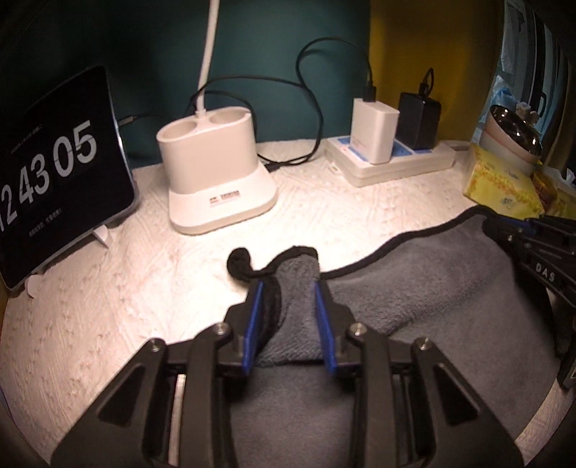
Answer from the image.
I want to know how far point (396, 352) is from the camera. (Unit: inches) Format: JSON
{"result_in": 3}
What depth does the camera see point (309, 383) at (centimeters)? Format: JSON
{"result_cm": 9}
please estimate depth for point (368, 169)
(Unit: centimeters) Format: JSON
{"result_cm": 20}
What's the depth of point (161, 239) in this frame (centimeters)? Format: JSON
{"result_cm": 17}
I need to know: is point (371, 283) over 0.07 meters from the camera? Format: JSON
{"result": true}
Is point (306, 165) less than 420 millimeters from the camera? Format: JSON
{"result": true}
